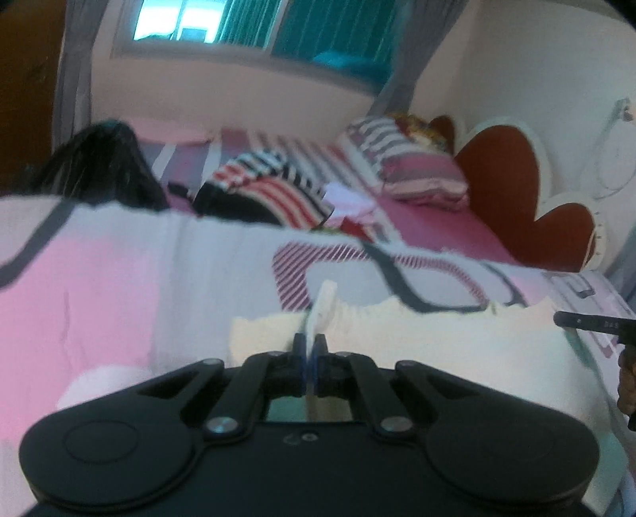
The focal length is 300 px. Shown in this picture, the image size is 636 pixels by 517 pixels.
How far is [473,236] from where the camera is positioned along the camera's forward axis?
1235 mm

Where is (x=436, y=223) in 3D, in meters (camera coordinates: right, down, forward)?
(0.538, -0.202, 1.199)

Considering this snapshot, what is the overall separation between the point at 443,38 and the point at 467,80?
33.3 cm

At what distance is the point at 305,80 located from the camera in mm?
1430

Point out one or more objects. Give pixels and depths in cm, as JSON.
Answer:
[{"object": "cream garment", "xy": [417, 338], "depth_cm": 21.7}, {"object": "pink patterned bedspread", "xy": [119, 278], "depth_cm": 17.3}]

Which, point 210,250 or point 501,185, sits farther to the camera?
point 501,185

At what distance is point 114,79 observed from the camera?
104.6 cm

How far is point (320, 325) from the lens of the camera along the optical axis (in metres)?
0.185

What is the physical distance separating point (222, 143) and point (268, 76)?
0.523 meters

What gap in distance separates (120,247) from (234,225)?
109mm

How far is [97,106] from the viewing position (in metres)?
1.089

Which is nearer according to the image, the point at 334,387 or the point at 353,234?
the point at 334,387

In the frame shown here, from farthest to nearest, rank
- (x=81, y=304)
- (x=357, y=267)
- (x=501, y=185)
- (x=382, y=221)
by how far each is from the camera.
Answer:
1. (x=501, y=185)
2. (x=382, y=221)
3. (x=357, y=267)
4. (x=81, y=304)

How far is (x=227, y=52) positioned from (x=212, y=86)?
215 millimetres

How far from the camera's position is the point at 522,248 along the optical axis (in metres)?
1.167

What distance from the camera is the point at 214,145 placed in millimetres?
1198

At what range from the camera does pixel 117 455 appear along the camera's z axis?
0.042 metres

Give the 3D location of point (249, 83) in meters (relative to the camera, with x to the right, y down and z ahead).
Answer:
(-0.340, -1.012, 1.355)
